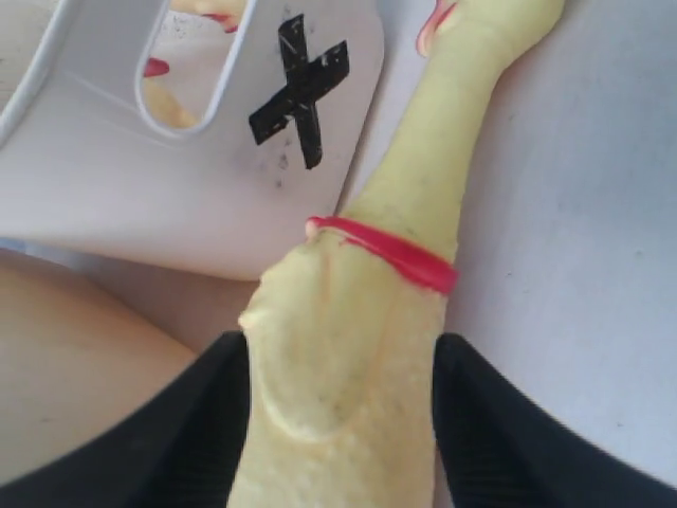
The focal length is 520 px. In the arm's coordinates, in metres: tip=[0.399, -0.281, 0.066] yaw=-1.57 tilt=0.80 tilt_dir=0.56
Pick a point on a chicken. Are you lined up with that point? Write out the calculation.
Chicken: pixel (342, 330)
Spot straight below the gripper: (393, 372)
Offset right in the image ≈ -0.012 m
Offset up in the image ≈ 0.011 m
Image right, in the arm's axes = (cos(yaw), sin(yaw)) = (cos(-1.57), sin(-1.57)) = (0.001, -1.000)
Image up, in the arm's axes = (-sin(yaw), cos(yaw)) = (1.000, 0.001)
Move = offset right · image right + offset up · image up = -0.012 · (0.001, -1.000) + 0.011 · (1.000, 0.001) = (0.011, 0.012) m
Target = tip + move = (0.399, -0.281) + (0.011, 0.012) = (0.410, -0.269) m
Distance to move = √(0.011² + 0.012²) = 0.016 m
Lined up (within 0.02 m)? 0.016 < 0.02, so yes
